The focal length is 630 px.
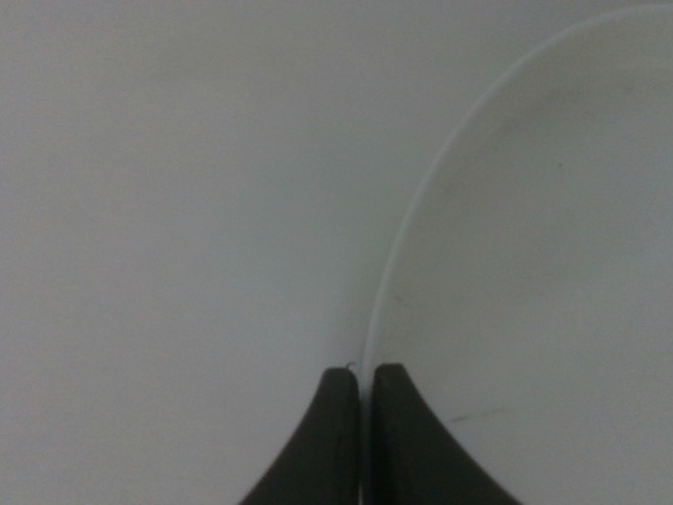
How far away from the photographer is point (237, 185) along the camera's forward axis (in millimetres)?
224

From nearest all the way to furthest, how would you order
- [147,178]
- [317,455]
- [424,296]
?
1. [317,455]
2. [424,296]
3. [147,178]

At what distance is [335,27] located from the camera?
0.785 ft

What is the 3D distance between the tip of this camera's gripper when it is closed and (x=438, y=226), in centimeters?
8.3

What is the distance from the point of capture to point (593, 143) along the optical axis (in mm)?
192

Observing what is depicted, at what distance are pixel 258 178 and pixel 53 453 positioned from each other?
111 millimetres

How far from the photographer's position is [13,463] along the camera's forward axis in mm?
201

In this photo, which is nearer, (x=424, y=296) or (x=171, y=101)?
(x=424, y=296)

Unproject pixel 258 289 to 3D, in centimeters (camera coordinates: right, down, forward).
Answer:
(-2.7, 1.3, 22.3)

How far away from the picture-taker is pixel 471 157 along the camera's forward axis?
189 millimetres

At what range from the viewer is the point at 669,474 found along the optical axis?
0.636 ft

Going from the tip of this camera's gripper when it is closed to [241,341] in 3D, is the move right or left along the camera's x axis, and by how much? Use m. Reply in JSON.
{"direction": "left", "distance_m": 0.038}

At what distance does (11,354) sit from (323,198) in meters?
0.114

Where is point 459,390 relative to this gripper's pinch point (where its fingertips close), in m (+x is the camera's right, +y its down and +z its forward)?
(0.031, 0.010, 0.068)

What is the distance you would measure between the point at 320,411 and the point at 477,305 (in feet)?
0.336

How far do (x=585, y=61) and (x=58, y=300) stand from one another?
180 millimetres

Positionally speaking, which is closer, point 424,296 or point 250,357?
point 424,296

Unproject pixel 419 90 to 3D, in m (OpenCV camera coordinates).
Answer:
(0.032, -0.063, 0.247)

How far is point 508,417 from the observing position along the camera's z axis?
190 millimetres

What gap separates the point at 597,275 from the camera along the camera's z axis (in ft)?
0.635

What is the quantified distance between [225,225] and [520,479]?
126 mm

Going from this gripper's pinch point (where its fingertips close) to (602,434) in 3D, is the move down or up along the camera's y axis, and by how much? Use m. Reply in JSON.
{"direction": "down", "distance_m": 0.024}

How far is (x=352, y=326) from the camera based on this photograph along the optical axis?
23.1 centimetres

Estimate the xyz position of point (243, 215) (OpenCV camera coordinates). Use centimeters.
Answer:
(-3.3, -1.3, 22.3)

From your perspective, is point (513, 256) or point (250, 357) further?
point (250, 357)

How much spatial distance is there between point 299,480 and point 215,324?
144mm

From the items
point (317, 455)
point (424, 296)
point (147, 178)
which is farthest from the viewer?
point (147, 178)
